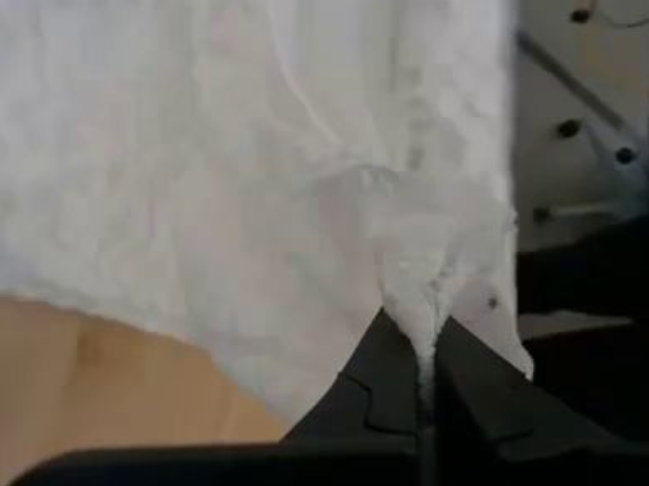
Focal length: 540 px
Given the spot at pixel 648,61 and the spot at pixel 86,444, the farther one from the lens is the spot at pixel 648,61.
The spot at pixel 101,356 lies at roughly 27.4 cm from the camera.
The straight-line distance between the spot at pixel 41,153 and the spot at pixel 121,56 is 6.6 cm.
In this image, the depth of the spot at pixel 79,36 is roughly 28.2 cm.
